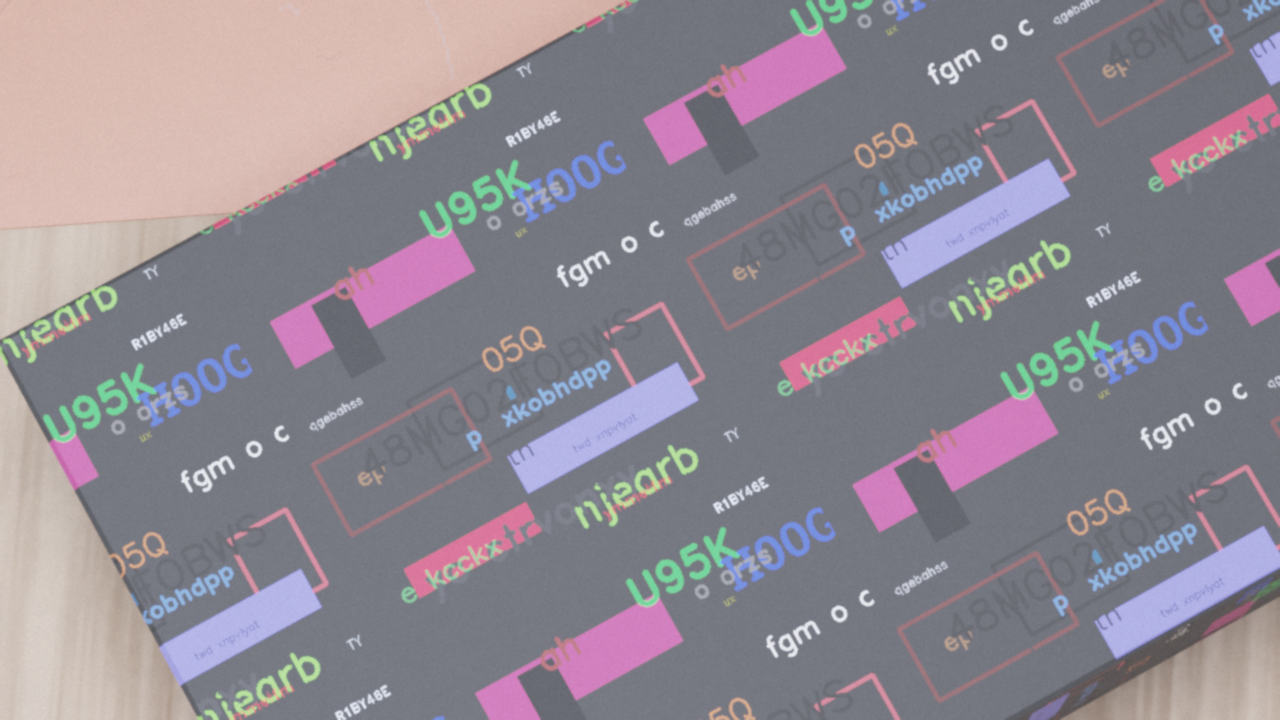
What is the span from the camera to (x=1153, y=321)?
72.0 cm

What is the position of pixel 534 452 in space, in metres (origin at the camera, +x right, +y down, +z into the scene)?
(-0.015, 0.013, 0.717)

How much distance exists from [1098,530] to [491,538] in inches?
3.36

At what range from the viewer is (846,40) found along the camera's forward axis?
72.8 centimetres

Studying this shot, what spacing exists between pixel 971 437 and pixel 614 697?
0.205 ft

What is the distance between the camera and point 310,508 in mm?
716

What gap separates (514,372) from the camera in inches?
28.33

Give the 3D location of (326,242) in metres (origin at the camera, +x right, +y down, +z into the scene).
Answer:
(-0.045, -0.017, 0.723)

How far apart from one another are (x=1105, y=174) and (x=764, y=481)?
0.066m

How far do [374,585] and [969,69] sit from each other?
113mm

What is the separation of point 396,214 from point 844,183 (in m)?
0.064

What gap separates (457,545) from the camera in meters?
0.715

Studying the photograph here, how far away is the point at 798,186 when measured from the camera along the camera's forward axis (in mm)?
724

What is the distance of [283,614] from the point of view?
0.713 meters

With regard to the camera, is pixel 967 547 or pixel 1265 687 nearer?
pixel 967 547

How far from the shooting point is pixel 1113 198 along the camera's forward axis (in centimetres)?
72.4

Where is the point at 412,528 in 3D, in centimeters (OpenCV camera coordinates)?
(-3.2, 2.4, 71.5)

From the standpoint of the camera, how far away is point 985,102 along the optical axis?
726 mm

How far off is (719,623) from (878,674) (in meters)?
0.023
